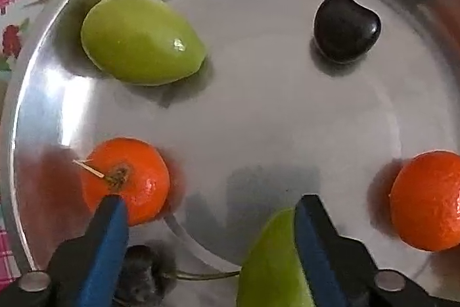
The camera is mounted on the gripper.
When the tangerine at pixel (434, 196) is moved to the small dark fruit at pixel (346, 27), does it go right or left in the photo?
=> left
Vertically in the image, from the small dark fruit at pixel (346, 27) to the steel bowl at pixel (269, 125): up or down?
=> down
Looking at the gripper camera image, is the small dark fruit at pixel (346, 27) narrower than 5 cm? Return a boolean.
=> true
